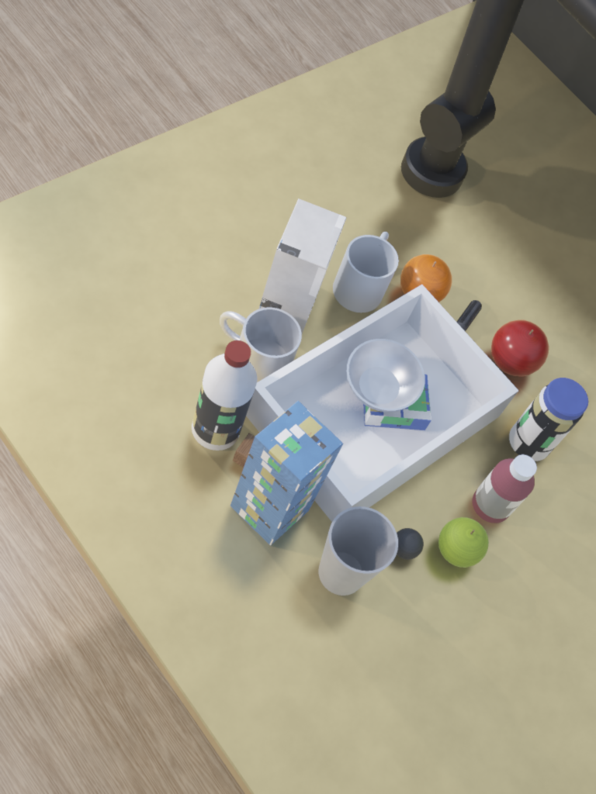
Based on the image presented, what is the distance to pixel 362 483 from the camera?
4.745ft

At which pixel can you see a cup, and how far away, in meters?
(358, 549), 1.376 meters

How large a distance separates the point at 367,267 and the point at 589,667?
0.628m

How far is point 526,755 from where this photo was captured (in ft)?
4.317

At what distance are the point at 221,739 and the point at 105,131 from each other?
1862 millimetres

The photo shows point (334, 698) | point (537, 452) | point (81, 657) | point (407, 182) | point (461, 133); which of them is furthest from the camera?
point (81, 657)

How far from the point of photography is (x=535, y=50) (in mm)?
1920

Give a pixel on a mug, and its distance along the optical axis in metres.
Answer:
[370, 263], 1.594 metres

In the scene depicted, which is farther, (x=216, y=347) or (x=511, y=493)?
(x=216, y=347)

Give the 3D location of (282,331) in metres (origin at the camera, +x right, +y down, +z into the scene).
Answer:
(-0.022, -0.089, 1.497)

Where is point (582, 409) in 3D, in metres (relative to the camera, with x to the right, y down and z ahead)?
(0.363, 0.015, 1.412)

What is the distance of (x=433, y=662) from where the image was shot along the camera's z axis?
53.12 inches

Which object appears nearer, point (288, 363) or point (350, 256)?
point (288, 363)

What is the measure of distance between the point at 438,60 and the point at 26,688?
1350mm

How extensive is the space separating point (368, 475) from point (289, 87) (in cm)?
68.7

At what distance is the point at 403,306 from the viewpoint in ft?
4.983

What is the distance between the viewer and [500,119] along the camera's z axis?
1.830 meters

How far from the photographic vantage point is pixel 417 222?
168.7 centimetres

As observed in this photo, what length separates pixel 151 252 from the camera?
1.562 meters
